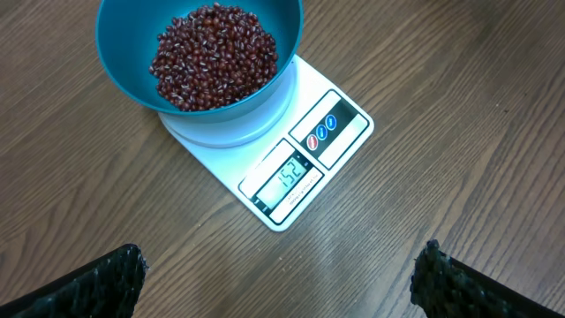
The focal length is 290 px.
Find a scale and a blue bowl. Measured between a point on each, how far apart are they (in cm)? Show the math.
Scale: at (275, 153), depth ≈ 28.2 cm
Blue bowl: at (132, 21), depth ≈ 25.8 cm
Gap across the image ≈ 17.5 cm
Depth gap = 28.2 − 25.8 = 2.4 cm
Distance = √(gap across the image² + depth gap²) = √(17.5² + 2.4²) = 17.7 cm
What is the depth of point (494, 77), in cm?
32.0
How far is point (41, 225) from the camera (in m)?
0.292
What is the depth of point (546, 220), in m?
0.281
